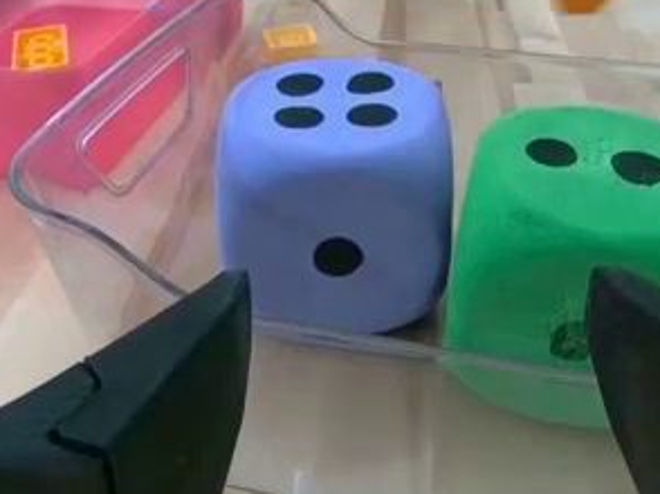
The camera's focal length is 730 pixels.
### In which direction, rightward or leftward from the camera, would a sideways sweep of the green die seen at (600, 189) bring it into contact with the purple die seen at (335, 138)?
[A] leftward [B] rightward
[A] leftward

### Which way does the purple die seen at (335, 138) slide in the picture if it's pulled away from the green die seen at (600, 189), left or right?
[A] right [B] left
[B] left

